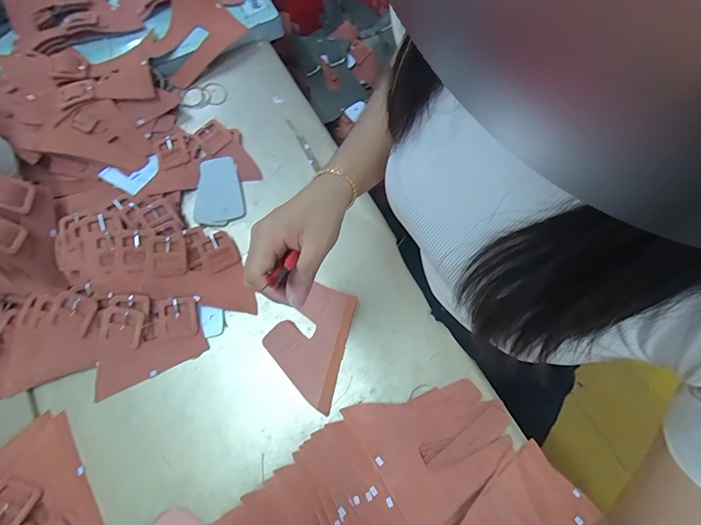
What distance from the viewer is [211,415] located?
0.480 m

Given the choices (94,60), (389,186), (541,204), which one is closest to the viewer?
(541,204)

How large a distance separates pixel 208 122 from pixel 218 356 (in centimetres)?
36.1

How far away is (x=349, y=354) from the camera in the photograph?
499 millimetres

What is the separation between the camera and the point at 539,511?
426 mm

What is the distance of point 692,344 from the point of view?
178mm

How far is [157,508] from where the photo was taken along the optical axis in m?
0.450

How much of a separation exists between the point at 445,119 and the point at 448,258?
104 mm

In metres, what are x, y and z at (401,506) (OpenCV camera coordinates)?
(0.053, 0.257, 0.401)

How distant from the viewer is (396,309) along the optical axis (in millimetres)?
514

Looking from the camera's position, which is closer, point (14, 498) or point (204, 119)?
point (14, 498)

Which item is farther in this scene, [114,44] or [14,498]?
[114,44]

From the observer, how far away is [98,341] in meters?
0.488

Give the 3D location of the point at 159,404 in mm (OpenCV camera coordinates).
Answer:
(-244, 182, 490)

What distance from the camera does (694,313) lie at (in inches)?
6.83

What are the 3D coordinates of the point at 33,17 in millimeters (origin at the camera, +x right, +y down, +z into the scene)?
(-516, -399, 622)

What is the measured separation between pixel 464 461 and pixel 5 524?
0.507 m

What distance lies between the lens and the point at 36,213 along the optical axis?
20.08 inches

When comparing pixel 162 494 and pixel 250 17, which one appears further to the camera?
pixel 250 17

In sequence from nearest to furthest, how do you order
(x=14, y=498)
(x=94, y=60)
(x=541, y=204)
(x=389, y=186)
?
(x=541, y=204) < (x=389, y=186) < (x=14, y=498) < (x=94, y=60)

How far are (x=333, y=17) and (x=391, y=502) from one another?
1.122 meters

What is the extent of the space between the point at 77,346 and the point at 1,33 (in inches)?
23.04

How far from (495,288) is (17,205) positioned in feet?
1.932
